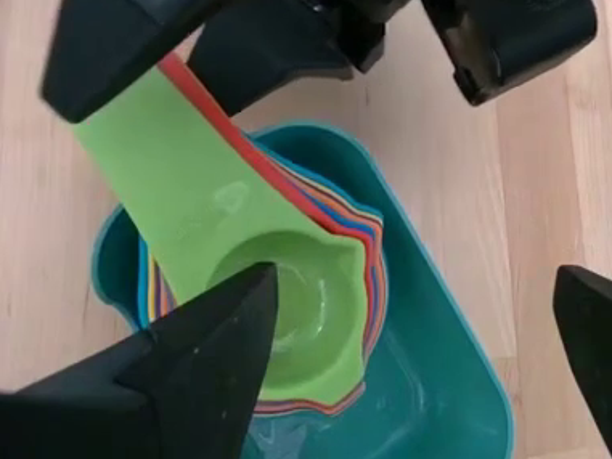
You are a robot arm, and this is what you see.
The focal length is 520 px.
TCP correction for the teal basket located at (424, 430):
right 1cm, down 12cm
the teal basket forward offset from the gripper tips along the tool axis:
8cm
